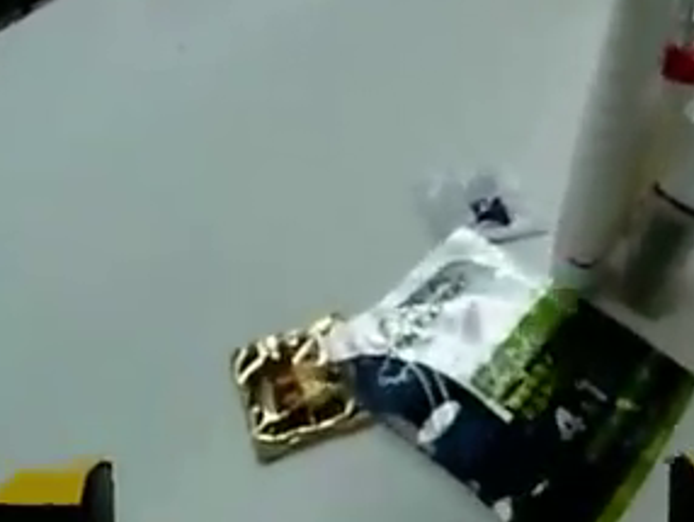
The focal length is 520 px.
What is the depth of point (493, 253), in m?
0.283
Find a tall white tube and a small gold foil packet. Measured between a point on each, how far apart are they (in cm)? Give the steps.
Tall white tube: at (619, 91), depth: about 16.0 cm
Small gold foil packet: at (294, 389), depth: about 24.1 cm
Difference in the image plane: about 17.5 cm
Depth difference = 24.1 - 16.0 = 8.1 cm
Total distance = sqrt(difference in the image plane^2 + depth difference^2) = sqrt(17.5^2 + 8.1^2) = 19.3 cm
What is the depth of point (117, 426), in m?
0.234
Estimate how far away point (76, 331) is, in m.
0.274
